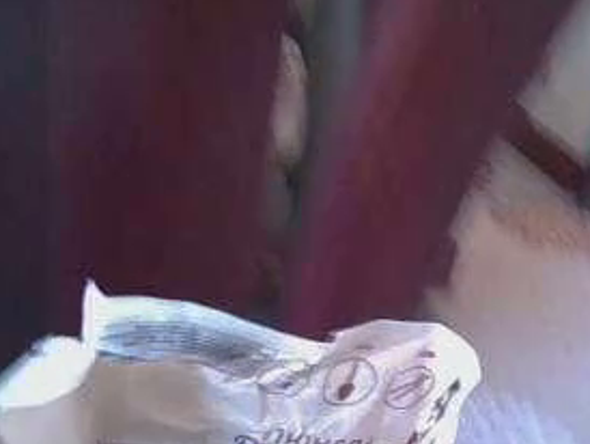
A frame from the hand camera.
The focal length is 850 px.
depth gap the spot at (571,214) vs the spot at (502,440): 76cm
real distance the spot at (567,367) to the spot at (487,261): 33cm
the spot at (567,367) vs the spot at (349,182) farther: the spot at (567,367)
sensor-to-spot at (395,302) distance: 41cm
